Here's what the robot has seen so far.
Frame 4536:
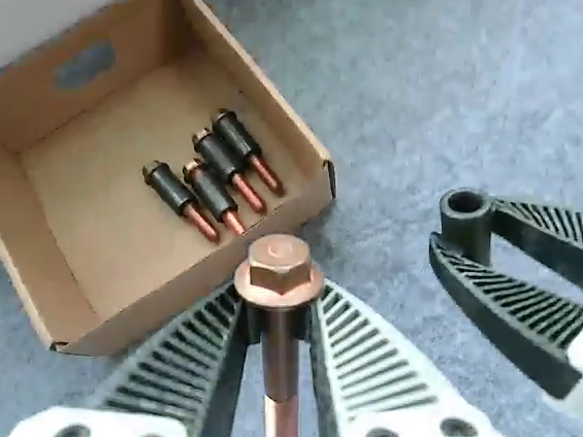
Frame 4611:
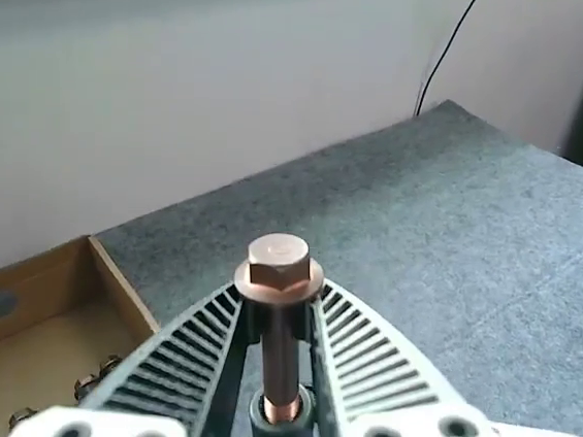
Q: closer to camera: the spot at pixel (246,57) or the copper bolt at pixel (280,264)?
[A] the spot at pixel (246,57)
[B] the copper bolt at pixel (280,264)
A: B
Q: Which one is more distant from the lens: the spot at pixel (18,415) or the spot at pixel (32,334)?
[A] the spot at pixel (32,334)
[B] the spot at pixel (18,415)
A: A
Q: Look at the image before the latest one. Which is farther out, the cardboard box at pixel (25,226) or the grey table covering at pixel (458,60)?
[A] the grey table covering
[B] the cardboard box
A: A
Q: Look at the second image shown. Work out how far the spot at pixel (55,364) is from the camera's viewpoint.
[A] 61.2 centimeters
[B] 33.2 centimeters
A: B
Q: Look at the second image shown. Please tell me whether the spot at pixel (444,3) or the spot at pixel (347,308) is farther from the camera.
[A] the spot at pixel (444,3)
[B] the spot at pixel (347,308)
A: A
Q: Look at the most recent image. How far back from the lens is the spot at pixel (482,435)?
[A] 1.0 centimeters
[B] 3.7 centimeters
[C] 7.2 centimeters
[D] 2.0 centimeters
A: C
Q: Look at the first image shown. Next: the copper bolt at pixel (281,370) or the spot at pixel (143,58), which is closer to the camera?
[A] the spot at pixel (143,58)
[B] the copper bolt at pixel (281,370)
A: B
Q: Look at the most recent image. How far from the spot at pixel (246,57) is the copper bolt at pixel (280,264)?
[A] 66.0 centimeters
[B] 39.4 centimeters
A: B
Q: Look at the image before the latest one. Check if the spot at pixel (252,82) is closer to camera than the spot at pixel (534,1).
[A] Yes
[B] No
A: A
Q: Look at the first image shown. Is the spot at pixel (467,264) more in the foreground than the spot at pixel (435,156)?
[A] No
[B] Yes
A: B
